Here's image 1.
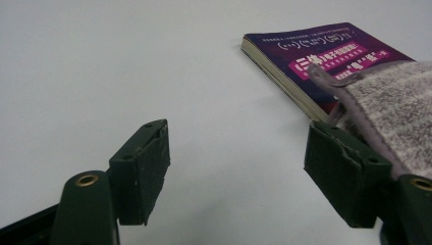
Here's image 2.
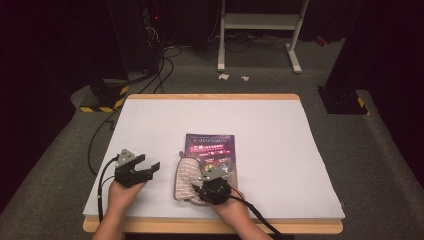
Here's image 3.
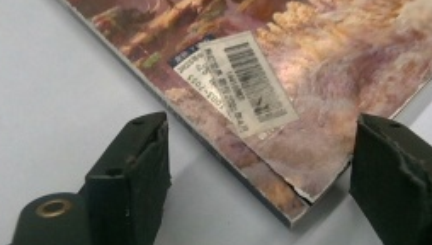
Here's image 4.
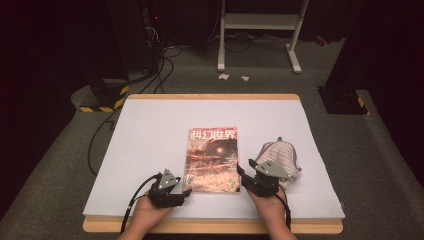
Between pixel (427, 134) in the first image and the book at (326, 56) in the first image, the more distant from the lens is the book at (326, 56) in the first image.
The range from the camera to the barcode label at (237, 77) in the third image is twelve centimetres.
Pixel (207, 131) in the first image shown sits seventeen centimetres from the camera.
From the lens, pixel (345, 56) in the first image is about twenty-five centimetres away.
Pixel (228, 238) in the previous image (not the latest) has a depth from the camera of ten centimetres.
